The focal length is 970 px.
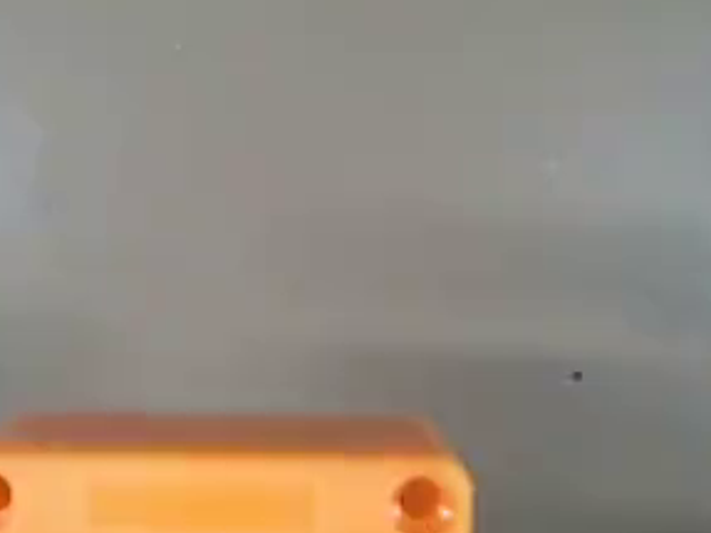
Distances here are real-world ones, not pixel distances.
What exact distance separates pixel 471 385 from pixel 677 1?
14.3 cm

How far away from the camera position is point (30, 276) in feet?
1.028

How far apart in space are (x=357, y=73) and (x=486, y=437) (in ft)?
0.426

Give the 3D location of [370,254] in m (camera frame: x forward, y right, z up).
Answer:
(0.324, 0.004, 0.004)

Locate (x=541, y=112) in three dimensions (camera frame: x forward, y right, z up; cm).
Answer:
(32.7, 6.0, 5.0)

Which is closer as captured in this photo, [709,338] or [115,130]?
[115,130]

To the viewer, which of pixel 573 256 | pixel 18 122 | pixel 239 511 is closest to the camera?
pixel 239 511

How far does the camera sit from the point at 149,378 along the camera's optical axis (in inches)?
12.56

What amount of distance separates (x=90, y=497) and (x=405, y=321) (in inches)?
8.36

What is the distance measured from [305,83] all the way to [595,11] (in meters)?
0.098

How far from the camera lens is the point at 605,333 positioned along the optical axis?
1.095ft

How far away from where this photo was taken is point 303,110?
1.048 feet

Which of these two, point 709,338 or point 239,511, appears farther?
point 709,338

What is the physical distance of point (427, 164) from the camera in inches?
12.78

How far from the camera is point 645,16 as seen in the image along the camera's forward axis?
32.9 centimetres

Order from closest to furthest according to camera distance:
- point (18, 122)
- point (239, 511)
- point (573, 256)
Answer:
point (239, 511), point (18, 122), point (573, 256)

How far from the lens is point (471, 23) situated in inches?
12.74

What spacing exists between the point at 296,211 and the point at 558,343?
0.099m

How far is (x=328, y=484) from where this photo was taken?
4.84 inches

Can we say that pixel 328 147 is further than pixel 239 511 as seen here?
Yes

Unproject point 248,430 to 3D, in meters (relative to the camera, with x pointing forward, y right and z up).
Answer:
(0.141, -0.016, -0.024)

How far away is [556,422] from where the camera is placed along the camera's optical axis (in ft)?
1.095

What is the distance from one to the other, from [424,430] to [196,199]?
0.628ft
